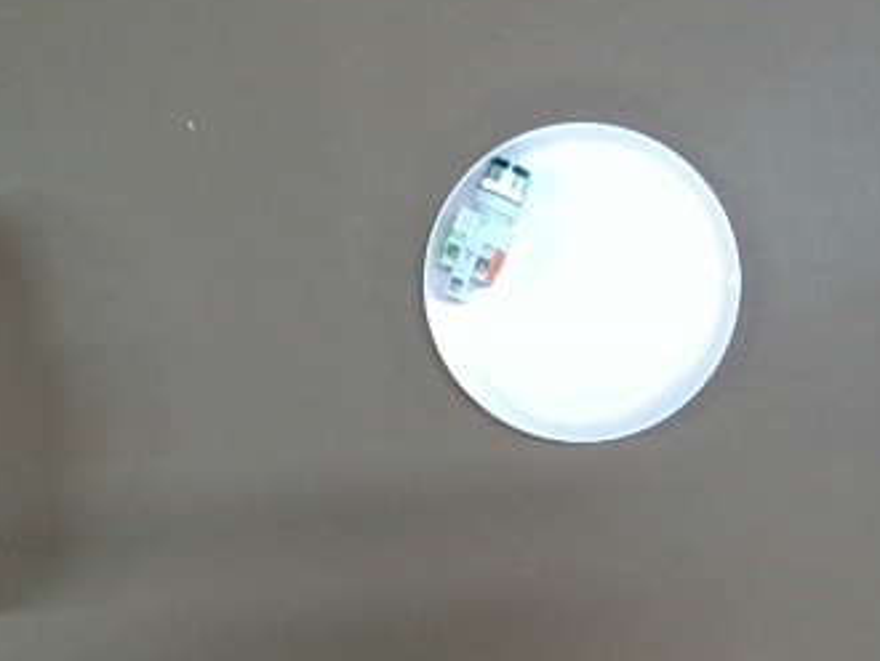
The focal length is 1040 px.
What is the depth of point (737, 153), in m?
0.61
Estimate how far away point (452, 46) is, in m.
0.60
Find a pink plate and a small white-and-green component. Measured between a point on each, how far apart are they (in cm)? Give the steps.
Pink plate: at (644, 337), depth ≈ 61.6 cm
Small white-and-green component: at (486, 230), depth ≈ 58.0 cm
Difference across the image ≈ 10.7 cm
Depth difference = 61.6 − 58.0 = 3.6 cm
Total distance = √(difference across the image² + depth difference²) = √(10.7² + 3.6²) = 11.3 cm
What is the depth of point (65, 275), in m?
0.62
